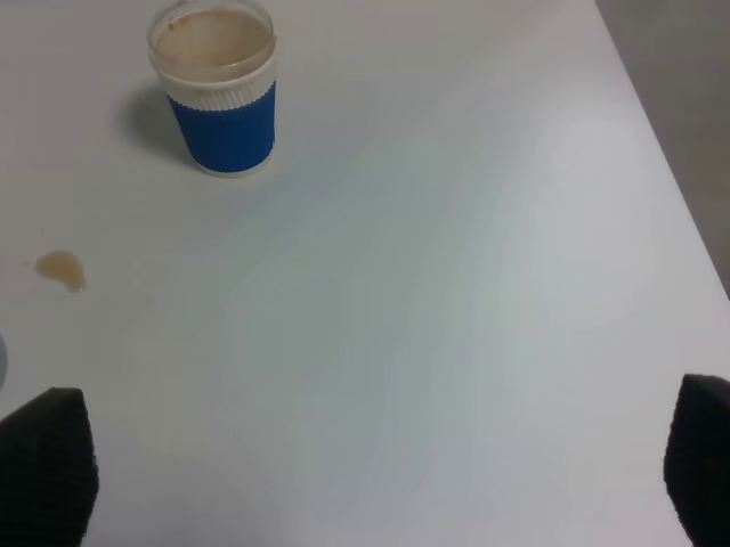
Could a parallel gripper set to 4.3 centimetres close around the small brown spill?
yes
